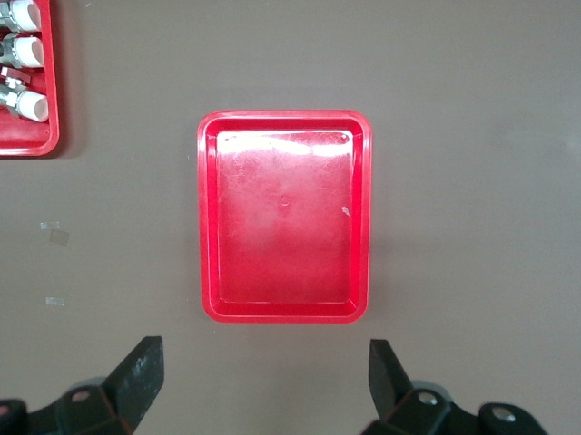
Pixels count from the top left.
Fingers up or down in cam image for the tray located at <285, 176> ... Up
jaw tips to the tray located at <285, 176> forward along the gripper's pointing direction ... 42 centimeters
